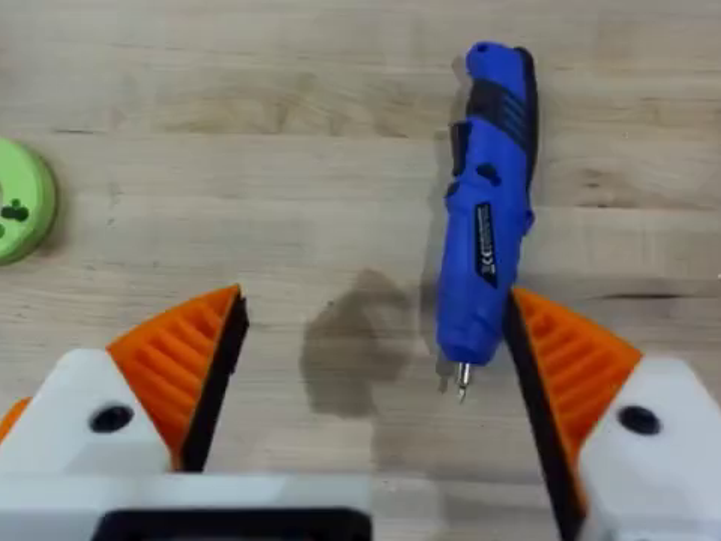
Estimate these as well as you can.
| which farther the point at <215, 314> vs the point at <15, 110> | point at <15, 110> |
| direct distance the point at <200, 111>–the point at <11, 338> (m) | 0.20 |
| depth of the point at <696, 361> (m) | 0.36 |
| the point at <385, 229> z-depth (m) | 0.37 |
